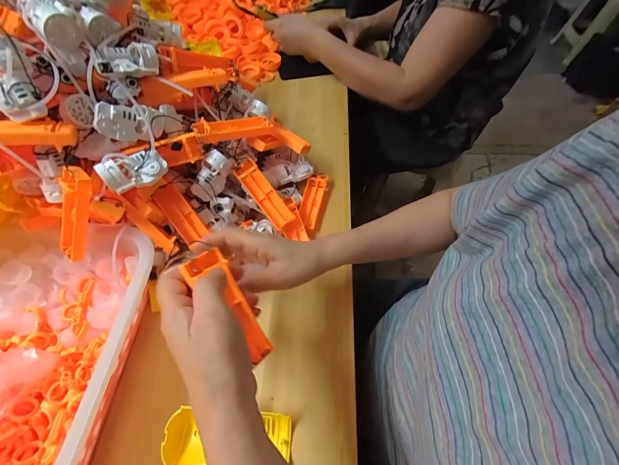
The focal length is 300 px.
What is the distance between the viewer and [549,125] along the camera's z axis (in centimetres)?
172.6

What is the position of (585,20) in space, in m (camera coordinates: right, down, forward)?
(1.806, -1.391, 1.939)

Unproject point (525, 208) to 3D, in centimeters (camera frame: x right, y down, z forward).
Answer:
(18.4, -2.0, 25.1)

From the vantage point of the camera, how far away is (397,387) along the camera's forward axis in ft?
1.127

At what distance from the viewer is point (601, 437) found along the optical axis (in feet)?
0.544

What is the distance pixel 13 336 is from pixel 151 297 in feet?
0.507

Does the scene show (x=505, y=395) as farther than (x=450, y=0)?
No

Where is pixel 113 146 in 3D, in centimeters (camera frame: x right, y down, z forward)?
(-23.7, -10.4, 35.9)

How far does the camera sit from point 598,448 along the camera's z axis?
0.164 metres

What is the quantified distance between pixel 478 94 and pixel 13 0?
0.800 m

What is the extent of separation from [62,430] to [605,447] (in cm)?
44.8

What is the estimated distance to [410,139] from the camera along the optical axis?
0.796 m

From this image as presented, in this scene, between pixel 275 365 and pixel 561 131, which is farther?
pixel 561 131

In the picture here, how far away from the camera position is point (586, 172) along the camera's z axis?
0.211 m

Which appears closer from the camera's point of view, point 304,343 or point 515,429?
point 515,429

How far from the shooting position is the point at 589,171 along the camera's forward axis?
210mm

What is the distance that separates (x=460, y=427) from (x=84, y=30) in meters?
0.531

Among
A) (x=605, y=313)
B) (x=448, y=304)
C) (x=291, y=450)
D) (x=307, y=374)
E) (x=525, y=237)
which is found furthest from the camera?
(x=307, y=374)

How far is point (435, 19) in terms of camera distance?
0.550 meters

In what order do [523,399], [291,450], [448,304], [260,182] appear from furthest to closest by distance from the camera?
[260,182]
[291,450]
[448,304]
[523,399]

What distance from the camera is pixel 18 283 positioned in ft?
1.214

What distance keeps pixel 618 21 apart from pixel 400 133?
2156 millimetres

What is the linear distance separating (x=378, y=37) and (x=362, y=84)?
328 millimetres
